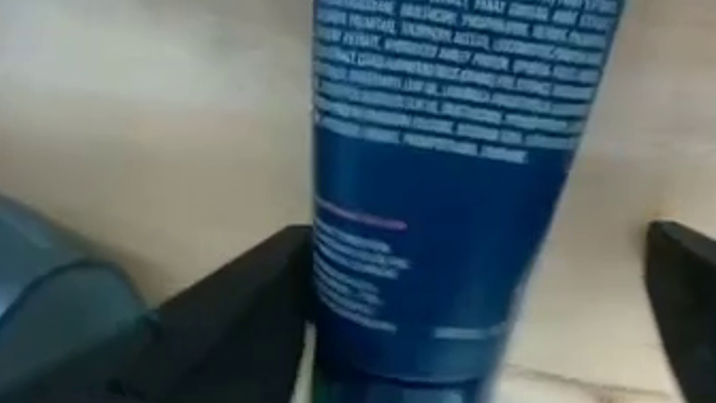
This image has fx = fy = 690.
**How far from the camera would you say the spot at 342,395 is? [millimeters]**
99 millimeters.

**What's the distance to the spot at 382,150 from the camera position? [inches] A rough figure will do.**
3 inches.

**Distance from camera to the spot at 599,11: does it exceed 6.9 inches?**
No.

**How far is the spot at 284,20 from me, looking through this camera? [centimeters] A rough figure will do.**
10 centimeters.

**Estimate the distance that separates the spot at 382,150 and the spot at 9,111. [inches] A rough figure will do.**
3 inches.

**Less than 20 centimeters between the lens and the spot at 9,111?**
Yes.

